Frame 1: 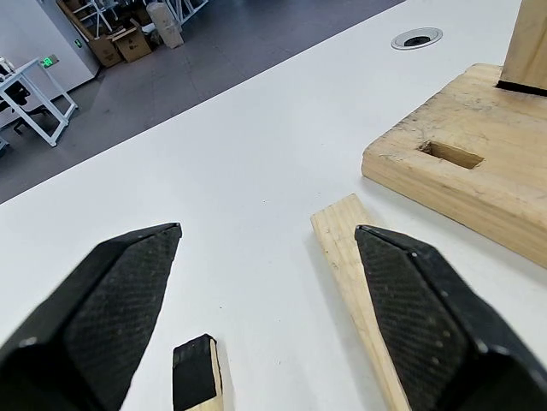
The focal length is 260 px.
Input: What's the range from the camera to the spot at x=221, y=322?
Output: 175 millimeters
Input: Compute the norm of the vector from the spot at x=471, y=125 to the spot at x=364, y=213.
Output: 97 millimeters
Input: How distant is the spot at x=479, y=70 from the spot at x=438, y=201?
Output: 137 millimeters
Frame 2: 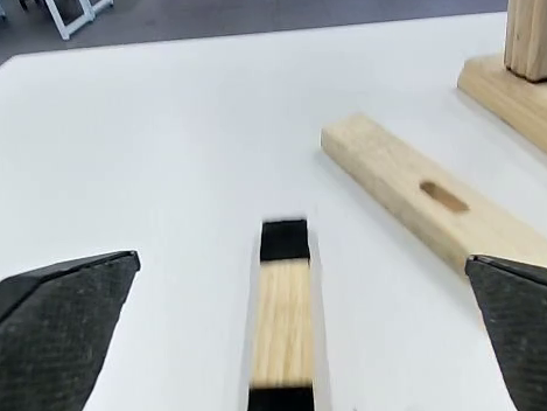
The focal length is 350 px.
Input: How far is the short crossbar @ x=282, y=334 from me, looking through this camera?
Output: 140 millimeters
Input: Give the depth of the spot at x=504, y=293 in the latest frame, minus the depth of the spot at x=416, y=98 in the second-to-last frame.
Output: -185 millimeters
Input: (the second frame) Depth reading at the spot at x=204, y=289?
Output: 182 millimeters
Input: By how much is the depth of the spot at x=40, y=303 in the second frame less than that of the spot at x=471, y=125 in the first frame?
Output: 112 millimeters
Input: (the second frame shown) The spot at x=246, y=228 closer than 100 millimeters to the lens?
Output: no
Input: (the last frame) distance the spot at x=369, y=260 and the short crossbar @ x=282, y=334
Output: 67 millimeters
